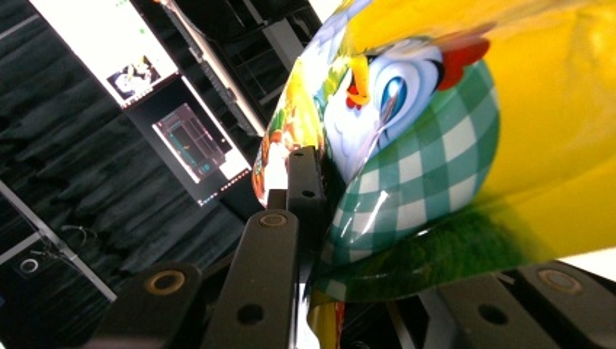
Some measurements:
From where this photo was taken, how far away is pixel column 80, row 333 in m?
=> 2.22
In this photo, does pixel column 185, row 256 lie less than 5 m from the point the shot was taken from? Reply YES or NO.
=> YES
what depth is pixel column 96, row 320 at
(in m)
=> 2.24
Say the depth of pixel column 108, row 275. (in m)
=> 2.24
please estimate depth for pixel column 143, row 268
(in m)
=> 2.31
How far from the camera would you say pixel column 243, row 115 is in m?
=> 1.67
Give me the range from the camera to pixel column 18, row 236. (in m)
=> 2.04
